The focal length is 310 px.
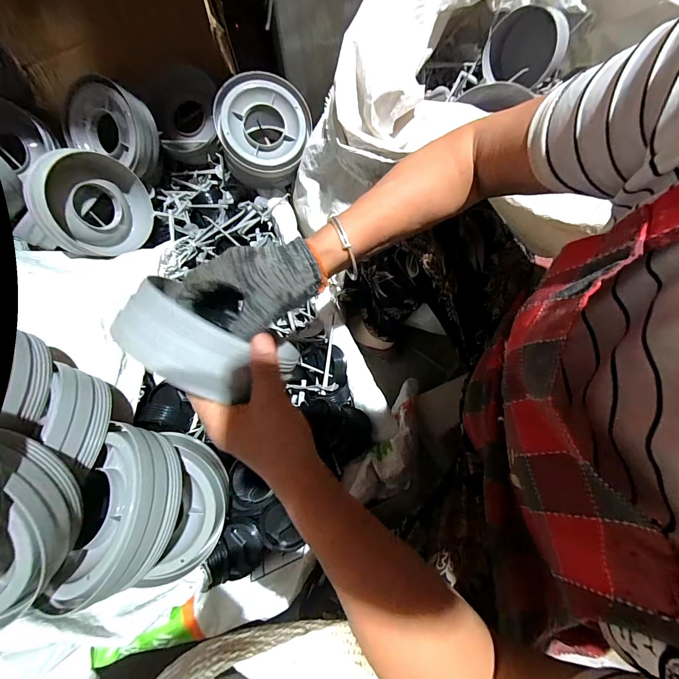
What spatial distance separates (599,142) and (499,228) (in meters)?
0.18

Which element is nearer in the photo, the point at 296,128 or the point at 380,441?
the point at 380,441

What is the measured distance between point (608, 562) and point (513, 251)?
0.33 metres

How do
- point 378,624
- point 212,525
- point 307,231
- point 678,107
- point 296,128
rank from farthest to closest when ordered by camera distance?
point 307,231, point 296,128, point 212,525, point 378,624, point 678,107

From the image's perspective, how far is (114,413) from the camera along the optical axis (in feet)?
1.24

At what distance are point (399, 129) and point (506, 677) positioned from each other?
54.3 centimetres

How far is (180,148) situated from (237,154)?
18.1 centimetres

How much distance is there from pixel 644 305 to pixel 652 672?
18.4cm

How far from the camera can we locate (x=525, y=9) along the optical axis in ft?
1.51

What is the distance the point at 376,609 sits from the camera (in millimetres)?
210

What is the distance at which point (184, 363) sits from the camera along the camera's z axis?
0.22 meters

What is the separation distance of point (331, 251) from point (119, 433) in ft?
0.97

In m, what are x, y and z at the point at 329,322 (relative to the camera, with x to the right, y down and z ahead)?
(-0.017, -0.029, 0.540)

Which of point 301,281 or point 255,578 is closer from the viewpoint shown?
point 301,281

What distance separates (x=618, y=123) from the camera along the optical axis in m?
0.19

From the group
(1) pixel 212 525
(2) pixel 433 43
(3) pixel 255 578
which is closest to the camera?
(1) pixel 212 525

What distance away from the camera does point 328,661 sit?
8.96 inches

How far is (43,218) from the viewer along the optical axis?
1.544 feet

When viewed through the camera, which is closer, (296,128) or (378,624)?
(378,624)

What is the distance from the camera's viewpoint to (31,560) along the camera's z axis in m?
0.24

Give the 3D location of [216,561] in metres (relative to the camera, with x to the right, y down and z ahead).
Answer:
(-0.161, 0.289, 0.409)

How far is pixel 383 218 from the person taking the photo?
296 millimetres

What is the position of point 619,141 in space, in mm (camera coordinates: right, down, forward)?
(173, -122, 194)
